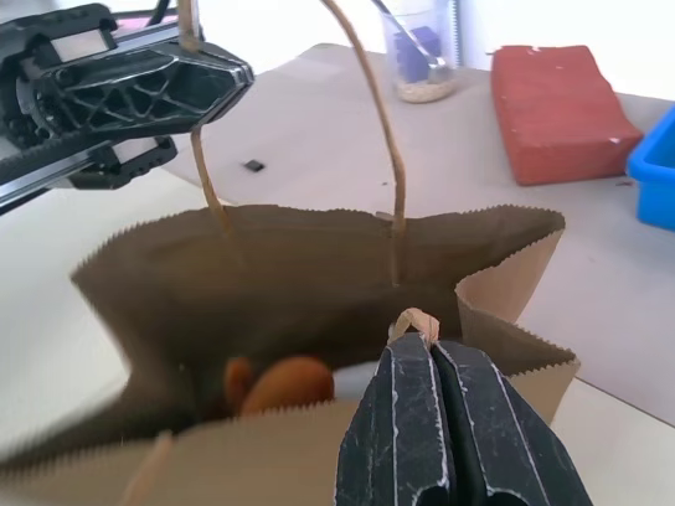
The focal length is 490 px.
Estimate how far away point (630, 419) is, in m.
0.29
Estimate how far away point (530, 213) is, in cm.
18.8
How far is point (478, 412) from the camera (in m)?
0.07
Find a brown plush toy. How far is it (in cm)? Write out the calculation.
Pixel: (295, 381)
Endpoints: (225, 387), (333, 385)
Apparent size = √((333 − 225)² + (387 − 385)²) = 108 px
Physical size ≈ 6.2 cm
Depth = focal length × physical size / apparent size = 490 × 6.2 / 108 = 28.1 cm
